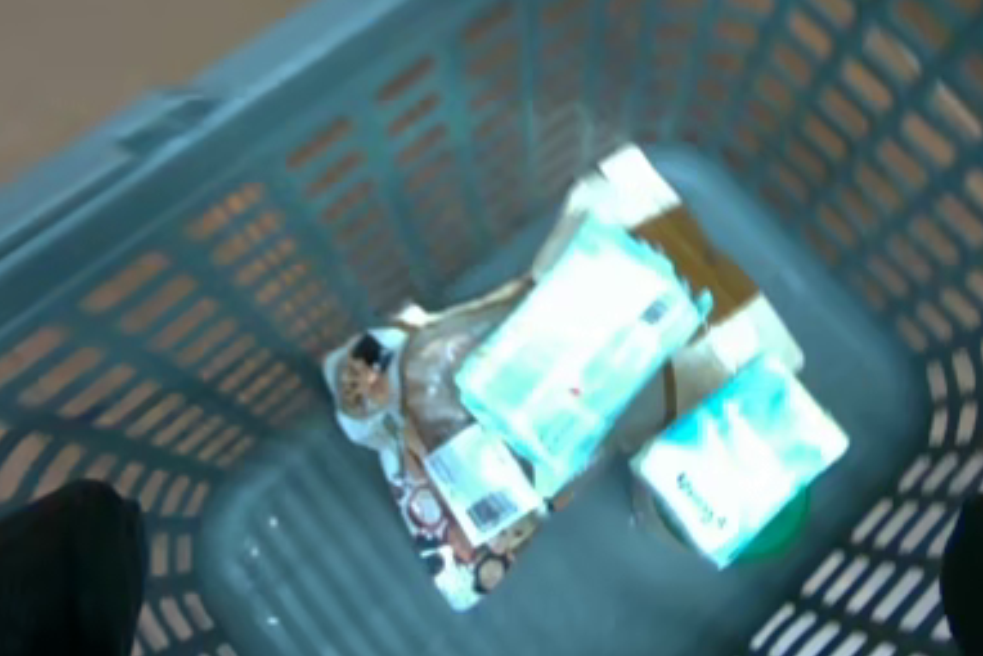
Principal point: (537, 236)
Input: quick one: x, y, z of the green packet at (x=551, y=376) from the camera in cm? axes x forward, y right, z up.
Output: (40.0, 0.8, -6.7)
